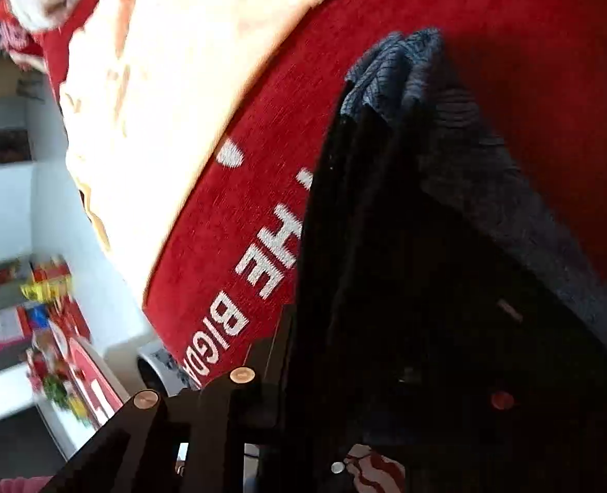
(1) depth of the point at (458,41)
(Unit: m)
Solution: 0.137
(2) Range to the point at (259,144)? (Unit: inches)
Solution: 8.0
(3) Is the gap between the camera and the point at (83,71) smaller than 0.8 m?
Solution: Yes.
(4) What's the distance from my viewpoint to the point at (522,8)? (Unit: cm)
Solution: 11.0
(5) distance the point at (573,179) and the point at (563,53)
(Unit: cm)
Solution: 7.3
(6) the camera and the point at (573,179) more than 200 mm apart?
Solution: No.
